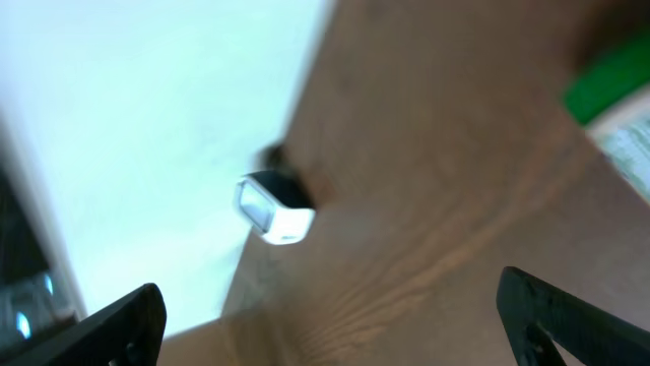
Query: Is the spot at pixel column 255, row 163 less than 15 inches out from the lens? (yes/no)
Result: No
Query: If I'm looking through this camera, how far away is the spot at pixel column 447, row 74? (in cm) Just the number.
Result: 30.8
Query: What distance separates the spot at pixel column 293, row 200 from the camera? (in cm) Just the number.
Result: 53.1
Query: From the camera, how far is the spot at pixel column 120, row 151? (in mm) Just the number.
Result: 456
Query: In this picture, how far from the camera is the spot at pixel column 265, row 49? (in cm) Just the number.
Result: 44.5
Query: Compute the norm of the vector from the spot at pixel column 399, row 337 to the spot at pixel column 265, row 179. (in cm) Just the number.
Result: 30.9
